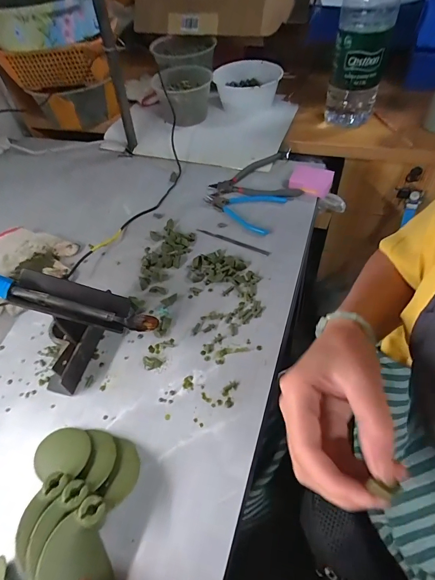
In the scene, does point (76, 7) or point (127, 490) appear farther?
point (76, 7)

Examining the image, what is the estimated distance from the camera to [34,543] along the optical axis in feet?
0.95

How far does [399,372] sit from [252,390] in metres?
0.17

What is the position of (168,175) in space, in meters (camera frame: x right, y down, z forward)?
(-0.106, -0.248, 0.718)

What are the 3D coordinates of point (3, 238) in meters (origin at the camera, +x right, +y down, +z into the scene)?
(-0.390, -0.094, 0.602)

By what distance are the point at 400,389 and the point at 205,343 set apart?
0.24 metres

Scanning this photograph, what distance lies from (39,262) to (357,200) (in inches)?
27.56

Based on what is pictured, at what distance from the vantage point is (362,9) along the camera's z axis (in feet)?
1.99

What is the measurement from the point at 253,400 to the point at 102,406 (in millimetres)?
190

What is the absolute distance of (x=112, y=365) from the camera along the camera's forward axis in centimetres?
44.9

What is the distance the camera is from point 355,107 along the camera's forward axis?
0.73 meters

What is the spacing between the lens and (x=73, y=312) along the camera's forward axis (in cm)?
40.0

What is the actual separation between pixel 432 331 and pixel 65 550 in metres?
0.36

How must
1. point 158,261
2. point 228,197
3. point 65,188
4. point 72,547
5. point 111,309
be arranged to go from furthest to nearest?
point 65,188 > point 228,197 > point 158,261 > point 111,309 > point 72,547

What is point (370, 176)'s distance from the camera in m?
0.73

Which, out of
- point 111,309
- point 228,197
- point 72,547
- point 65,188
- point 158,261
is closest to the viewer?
point 72,547

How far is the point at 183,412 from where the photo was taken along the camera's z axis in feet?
1.31

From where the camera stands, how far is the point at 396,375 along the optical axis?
37.0 centimetres

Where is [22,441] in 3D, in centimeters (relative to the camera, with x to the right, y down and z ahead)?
(-23.8, 18.5, 40.3)

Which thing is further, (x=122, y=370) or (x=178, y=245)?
(x=178, y=245)

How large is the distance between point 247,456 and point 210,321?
0.18 m

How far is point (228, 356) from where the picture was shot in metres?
0.44
